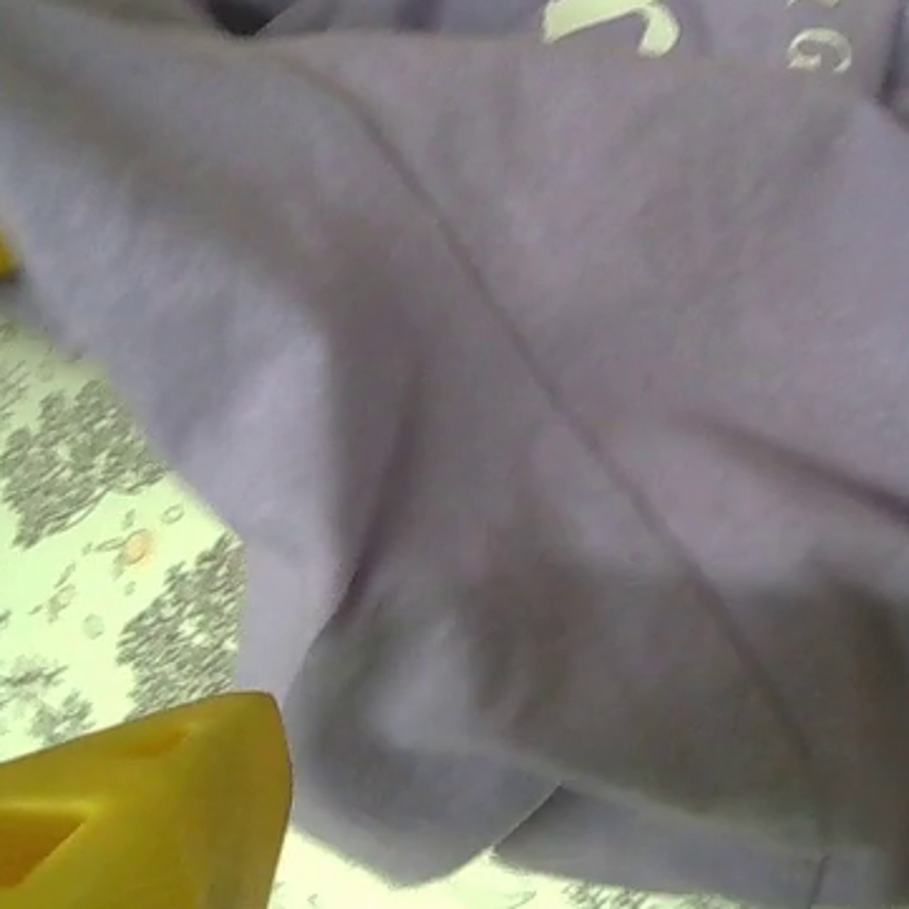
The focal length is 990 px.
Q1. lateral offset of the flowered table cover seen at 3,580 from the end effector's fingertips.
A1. left by 17.0 centimeters

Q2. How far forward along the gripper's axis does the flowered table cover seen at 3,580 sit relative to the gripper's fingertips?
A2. approximately 15.8 centimeters

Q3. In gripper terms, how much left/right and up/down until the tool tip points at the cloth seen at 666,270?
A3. right by 1.0 centimeters / up by 1.8 centimeters

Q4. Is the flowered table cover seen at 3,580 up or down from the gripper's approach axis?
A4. down

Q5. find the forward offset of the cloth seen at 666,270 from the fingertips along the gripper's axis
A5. approximately 7.8 centimeters

